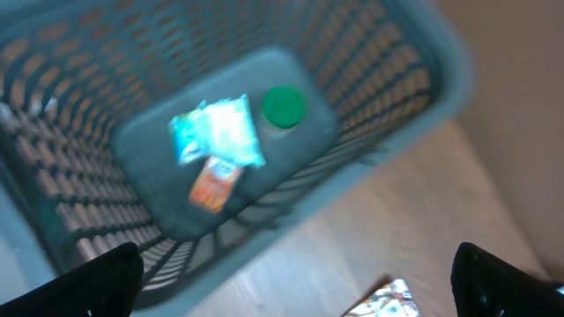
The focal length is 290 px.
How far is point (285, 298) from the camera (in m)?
0.482
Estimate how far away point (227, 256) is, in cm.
21.5
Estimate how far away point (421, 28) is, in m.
0.312
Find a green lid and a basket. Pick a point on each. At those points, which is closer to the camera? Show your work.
Green lid: at (285, 102), depth ≈ 43.5 cm
Basket: at (115, 64), depth ≈ 35.6 cm
Depths: 35.6 < 43.5
Answer: basket
